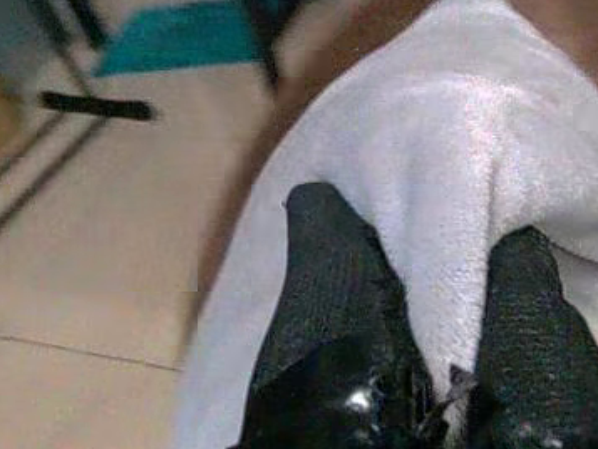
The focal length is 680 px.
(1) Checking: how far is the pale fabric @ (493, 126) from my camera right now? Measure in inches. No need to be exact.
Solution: About 3 in
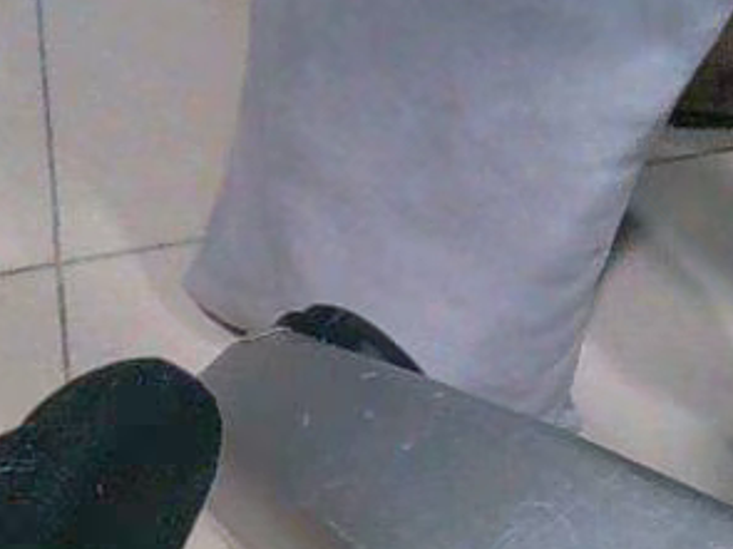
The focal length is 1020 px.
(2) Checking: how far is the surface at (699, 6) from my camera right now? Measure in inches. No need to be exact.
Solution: About 17 in
